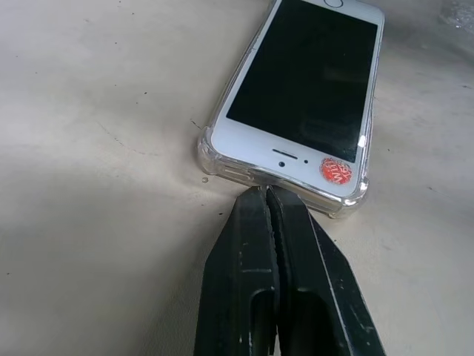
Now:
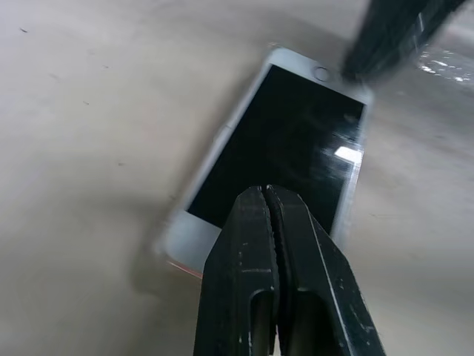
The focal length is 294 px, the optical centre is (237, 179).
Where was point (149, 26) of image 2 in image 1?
out of view
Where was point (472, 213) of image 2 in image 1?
out of view
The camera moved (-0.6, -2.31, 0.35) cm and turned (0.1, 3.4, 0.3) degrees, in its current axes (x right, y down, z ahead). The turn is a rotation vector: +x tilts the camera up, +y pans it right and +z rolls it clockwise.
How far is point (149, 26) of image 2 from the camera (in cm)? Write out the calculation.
In image 1: out of view, so can't triangulate
Depth by eye ≈ 15.2 cm
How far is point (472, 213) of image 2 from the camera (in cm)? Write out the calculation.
In image 1: out of view, so can't triangulate
Depth by eye ≈ 12.7 cm
